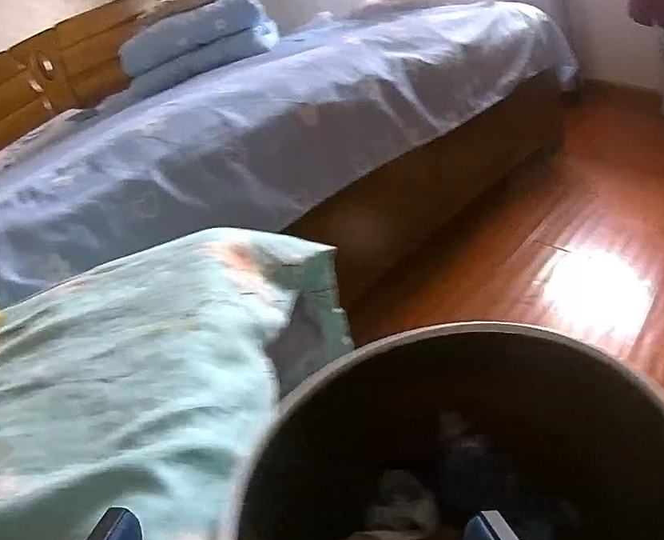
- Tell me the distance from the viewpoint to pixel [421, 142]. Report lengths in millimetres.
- 962 millimetres.
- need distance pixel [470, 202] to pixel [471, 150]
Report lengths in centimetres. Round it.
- Best guess: 14 centimetres.
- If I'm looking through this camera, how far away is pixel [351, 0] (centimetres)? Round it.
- That's 189 centimetres.
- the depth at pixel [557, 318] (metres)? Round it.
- Its depth is about 0.89 metres.
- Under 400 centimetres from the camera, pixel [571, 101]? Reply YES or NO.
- YES.
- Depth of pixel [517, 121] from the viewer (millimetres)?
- Somewhere near 1263 millimetres.
